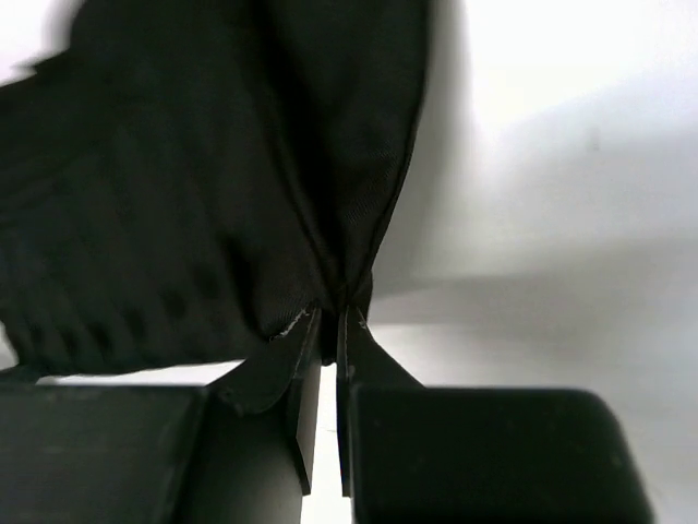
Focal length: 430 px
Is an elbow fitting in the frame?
nope
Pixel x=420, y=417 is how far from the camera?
That's 33 millimetres.
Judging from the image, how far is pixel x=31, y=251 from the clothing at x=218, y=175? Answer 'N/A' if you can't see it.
It's about 206 millimetres.
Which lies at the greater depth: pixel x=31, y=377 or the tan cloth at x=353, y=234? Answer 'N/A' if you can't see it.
N/A
